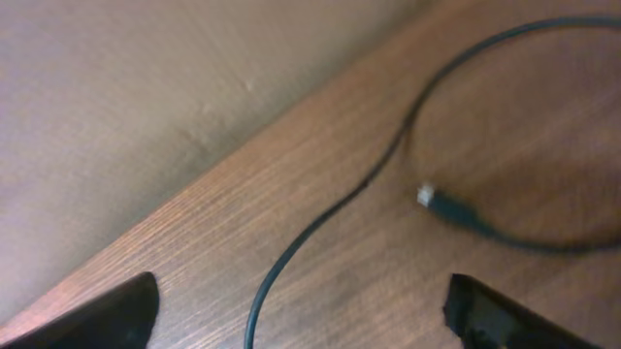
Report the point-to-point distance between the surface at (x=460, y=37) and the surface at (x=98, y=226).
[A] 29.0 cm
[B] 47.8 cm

[A]

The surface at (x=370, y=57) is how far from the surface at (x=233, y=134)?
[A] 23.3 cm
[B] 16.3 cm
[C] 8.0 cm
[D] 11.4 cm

[D]

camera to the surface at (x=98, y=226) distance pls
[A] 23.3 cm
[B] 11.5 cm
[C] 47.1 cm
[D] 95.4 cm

[A]

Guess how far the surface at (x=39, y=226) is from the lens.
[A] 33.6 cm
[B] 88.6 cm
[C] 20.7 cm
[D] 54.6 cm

[C]

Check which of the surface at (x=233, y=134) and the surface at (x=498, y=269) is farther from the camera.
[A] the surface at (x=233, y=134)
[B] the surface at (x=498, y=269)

[A]

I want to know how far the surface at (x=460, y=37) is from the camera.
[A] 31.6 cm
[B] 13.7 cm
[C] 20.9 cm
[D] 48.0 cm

[C]

